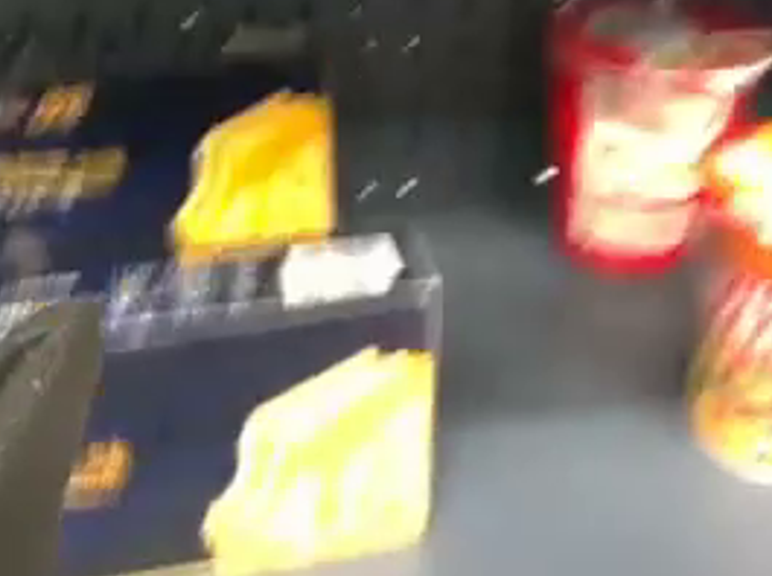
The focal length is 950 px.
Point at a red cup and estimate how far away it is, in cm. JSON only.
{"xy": [645, 114], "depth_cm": 39.8}
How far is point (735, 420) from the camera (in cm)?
34.4
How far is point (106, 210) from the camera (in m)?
0.417
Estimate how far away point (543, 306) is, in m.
0.432
